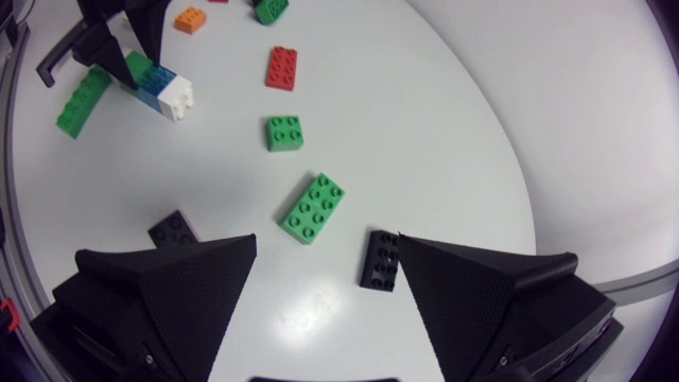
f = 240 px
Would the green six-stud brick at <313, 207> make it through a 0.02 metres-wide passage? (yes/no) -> no
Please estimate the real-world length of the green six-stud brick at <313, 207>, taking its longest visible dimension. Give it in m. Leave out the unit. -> 0.064
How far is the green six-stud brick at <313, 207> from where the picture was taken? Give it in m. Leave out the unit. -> 0.218
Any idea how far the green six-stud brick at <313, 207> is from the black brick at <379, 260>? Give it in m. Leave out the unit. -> 0.088
